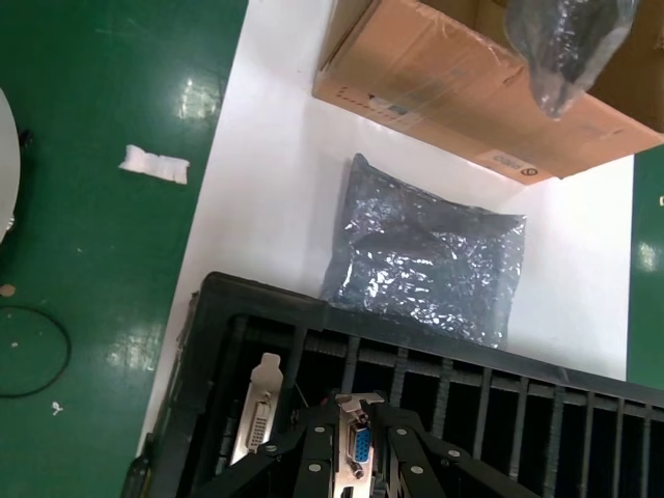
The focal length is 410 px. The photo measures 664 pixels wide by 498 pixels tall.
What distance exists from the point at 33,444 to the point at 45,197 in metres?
0.523

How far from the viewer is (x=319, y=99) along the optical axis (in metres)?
0.433

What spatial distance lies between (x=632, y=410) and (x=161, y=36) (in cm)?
117.8

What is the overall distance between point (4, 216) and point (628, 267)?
1.082 metres

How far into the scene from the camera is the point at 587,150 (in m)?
0.413

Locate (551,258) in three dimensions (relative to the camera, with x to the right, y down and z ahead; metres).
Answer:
(0.283, 0.009, 0.527)

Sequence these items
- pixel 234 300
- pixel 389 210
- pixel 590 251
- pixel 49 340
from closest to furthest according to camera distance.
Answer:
pixel 234 300 → pixel 389 210 → pixel 590 251 → pixel 49 340

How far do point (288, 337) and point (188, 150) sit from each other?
34.49 inches

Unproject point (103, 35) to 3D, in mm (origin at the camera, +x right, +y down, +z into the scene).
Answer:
(-553, -517, 962)

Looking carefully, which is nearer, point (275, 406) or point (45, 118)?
point (275, 406)

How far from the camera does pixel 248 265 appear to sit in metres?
0.383

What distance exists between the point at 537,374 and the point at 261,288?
22.0 cm

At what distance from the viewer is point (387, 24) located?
1.001ft

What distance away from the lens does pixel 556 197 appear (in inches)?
21.42

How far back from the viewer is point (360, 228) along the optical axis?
0.402m

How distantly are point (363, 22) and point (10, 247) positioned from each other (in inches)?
35.60

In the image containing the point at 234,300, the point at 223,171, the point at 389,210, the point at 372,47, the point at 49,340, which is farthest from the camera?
the point at 49,340

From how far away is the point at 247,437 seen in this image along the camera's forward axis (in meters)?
0.226

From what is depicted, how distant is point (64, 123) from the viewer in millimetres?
911

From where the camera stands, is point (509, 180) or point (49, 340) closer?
point (509, 180)

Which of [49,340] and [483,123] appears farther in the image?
[49,340]

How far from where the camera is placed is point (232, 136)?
1.291 ft

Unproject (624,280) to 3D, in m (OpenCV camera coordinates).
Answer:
(0.413, 0.041, 0.572)
